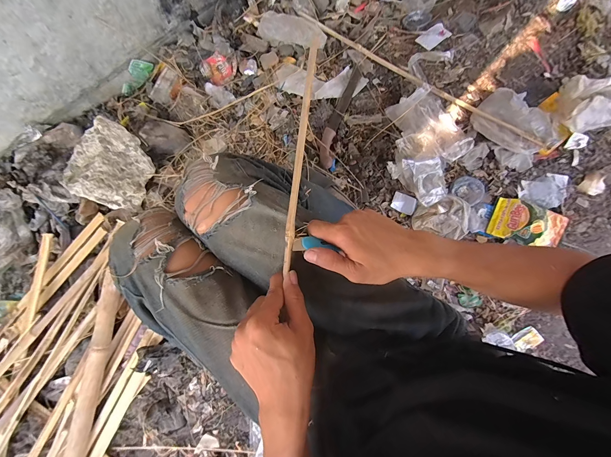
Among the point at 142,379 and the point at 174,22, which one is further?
the point at 174,22

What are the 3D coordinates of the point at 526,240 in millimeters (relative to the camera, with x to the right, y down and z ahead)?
(614, 33, 752)

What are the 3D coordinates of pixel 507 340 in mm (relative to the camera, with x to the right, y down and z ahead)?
(533, 295, 713)

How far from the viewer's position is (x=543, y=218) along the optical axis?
755 mm

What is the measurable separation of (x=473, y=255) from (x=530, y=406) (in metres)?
0.152

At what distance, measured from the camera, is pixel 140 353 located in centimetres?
66.6

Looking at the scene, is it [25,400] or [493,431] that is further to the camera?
[25,400]

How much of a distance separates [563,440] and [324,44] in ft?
3.545

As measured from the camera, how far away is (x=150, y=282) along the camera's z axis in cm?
32.8

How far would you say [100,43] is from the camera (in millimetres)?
738

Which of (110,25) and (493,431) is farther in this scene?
(110,25)

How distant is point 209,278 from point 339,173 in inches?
22.95

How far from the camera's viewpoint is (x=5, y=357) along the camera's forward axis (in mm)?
681

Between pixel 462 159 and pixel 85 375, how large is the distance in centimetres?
113.5

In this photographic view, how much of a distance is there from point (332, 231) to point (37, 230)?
0.899 m

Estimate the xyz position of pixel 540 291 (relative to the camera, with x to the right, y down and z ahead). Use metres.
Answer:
(0.273, 0.073, 0.313)

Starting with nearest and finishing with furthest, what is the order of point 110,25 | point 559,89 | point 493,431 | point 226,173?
point 493,431
point 226,173
point 110,25
point 559,89

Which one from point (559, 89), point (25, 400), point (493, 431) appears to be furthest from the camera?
point (559, 89)

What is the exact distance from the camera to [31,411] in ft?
2.171

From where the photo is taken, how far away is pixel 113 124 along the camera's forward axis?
732 millimetres

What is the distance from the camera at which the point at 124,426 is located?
68.0cm

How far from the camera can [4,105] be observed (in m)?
0.682

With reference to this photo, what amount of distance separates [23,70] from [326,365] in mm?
973
